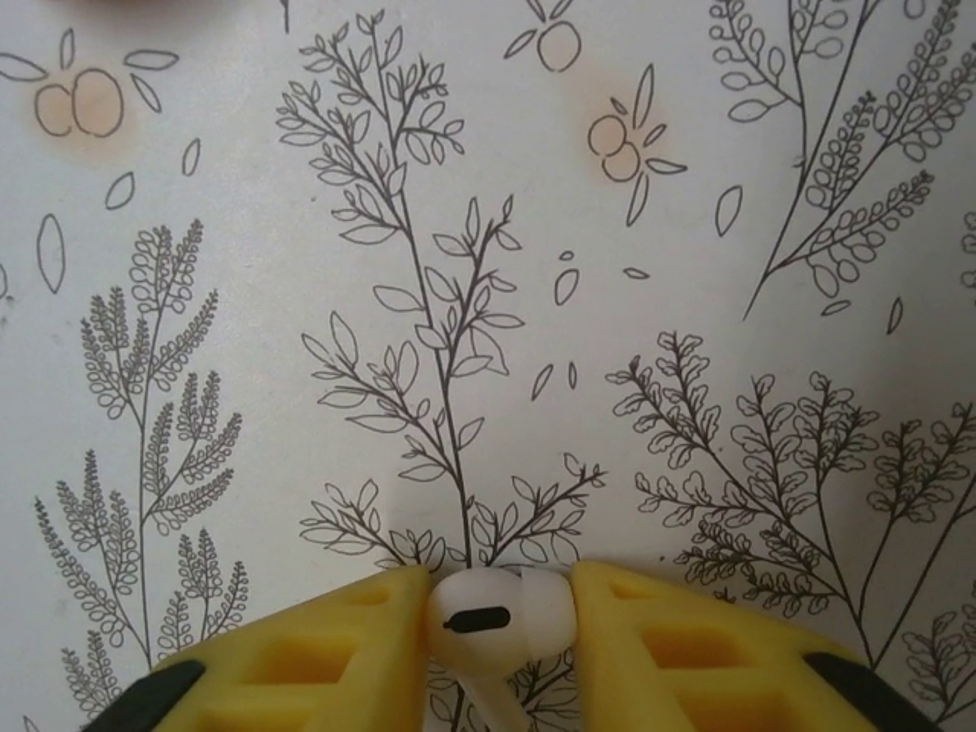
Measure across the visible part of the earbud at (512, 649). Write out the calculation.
Real size ≈ 1.9 cm
Endpoints: (430, 649), (563, 649)
Size in pixels = 563 − 430 = 133 px
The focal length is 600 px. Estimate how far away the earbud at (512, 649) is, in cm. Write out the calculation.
Depth = focal length × real size ÷ size in pixels = 600 × 1.9 ÷ 133 = 8.6 cm
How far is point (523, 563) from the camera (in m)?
0.09
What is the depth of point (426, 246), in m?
0.08
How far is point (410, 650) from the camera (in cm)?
7.7
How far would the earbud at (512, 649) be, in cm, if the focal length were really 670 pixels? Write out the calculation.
Depth = focal length × real size ÷ size in pixels = 670 × 1.9 ÷ 133 = 9.6 cm
